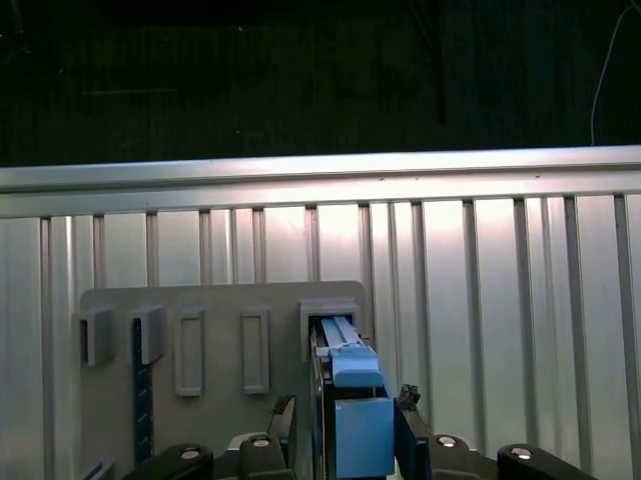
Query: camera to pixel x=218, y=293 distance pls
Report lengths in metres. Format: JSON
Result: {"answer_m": 0.285}
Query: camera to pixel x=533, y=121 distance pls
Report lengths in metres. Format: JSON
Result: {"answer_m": 1.146}
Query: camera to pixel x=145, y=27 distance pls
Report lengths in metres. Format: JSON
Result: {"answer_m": 1.109}
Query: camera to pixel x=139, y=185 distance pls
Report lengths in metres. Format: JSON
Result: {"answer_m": 0.296}
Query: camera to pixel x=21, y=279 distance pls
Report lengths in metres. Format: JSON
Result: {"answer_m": 0.289}
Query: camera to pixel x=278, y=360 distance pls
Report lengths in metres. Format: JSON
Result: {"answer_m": 0.282}
